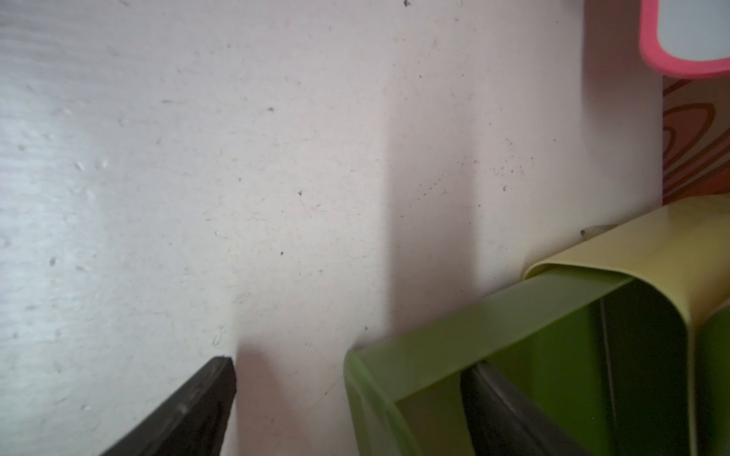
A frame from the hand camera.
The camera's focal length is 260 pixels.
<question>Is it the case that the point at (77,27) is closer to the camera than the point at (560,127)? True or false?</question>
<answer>True.</answer>
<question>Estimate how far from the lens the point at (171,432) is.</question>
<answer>2.6 inches.</answer>
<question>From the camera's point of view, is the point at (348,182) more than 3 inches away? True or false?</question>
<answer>True.</answer>
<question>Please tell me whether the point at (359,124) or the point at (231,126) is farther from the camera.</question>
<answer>The point at (359,124).</answer>
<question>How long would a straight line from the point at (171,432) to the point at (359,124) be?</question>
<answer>5.0 inches.</answer>
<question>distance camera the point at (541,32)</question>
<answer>7.1 inches.</answer>
